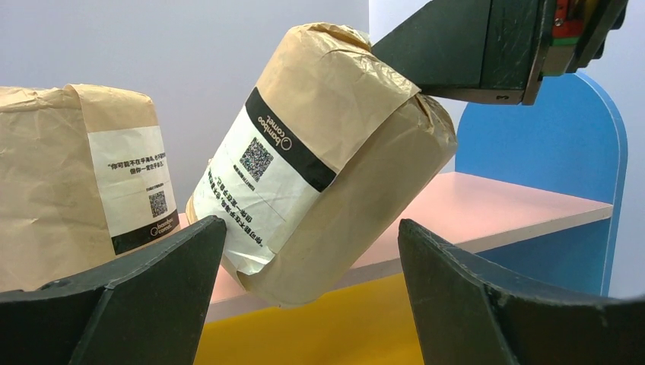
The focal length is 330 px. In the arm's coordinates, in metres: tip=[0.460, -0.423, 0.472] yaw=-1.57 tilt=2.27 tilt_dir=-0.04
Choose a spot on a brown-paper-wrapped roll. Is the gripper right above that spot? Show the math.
Brown-paper-wrapped roll: at (339, 144)
Going straight down, the gripper lands at: (312, 285)
Error right in the image ≈ 0.014 m
Error up in the image ≈ -0.021 m (as if seen from straight overhead; perspective puts the point's pixel above the landing spot)
Image right, in the arm's axes = (cos(yaw), sin(yaw)) = (cos(-1.57), sin(-1.57)) = (0.001, -1.000)
Image up, in the arm's axes = (-sin(yaw), cos(yaw)) = (1.000, 0.001)
Move = error right * image right + error up * image up = 0.014 * (0.001, -1.000) + (-0.021) * (1.000, 0.001) = (-0.021, -0.014) m
New position = tip + move = (0.460, -0.423) + (-0.021, -0.014) = (0.439, -0.437) m
Distance to move = sqrt((-0.021)^2 + (-0.014)^2) = 0.025 m
Lined up (within 0.02 m)? 0.025 >= 0.02, so no
